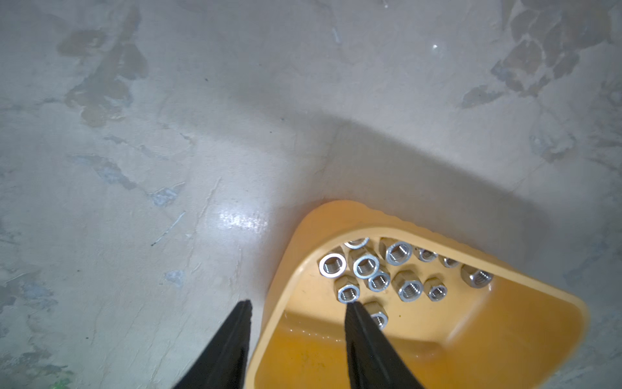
Suppose the small nut at pixel (407, 284) doesn't move. Would the gripper need to move left to come in line with it? Yes or no?
no

Hey, if I nudge the gripper 10 cm forward, are the fingertips going to end up past the shiny silver hex nut at pixel (435, 289)? Yes or no?
yes

What's the horizontal direction, as seen in this image, that the shiny silver hex nut at pixel (435, 289) should be moved to line up with the gripper?
left

